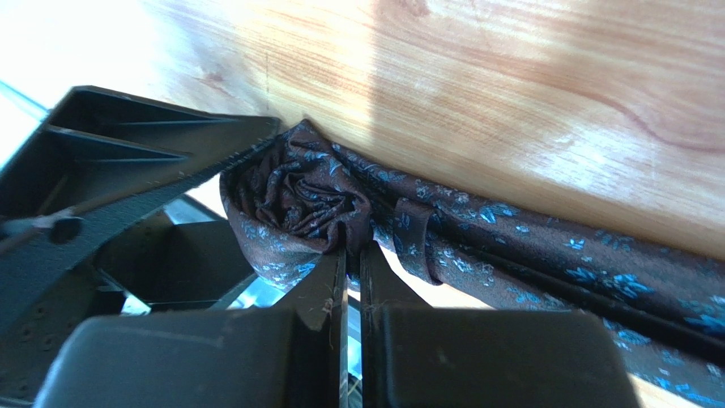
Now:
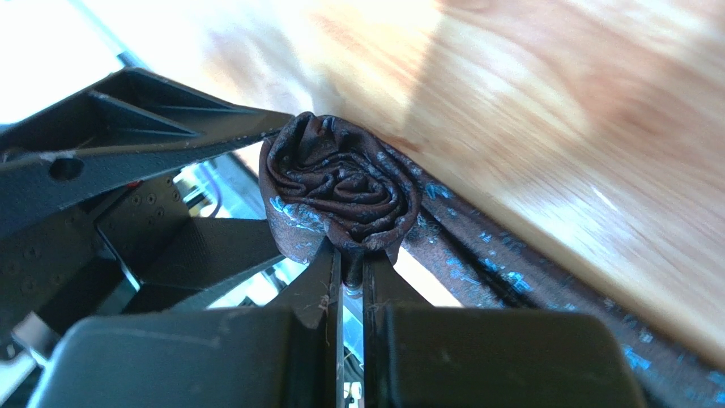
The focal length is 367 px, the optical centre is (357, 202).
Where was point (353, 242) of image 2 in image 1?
moved
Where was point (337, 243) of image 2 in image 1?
moved
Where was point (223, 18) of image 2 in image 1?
[86, 36]
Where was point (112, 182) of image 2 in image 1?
moved
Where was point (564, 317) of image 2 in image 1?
on the gripper
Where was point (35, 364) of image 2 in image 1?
out of view
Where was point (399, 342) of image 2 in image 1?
on the gripper
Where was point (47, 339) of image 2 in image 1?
out of view
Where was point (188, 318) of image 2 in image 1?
on the gripper
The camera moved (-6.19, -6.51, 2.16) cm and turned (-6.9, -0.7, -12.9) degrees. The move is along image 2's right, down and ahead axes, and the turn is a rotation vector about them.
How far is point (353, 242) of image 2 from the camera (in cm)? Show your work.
In image 1: it moved, so can't triangulate
Depth by eye ≈ 11.9 cm
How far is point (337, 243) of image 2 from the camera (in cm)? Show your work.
In image 1: it moved, so can't triangulate
Depth by eye ≈ 12.0 cm
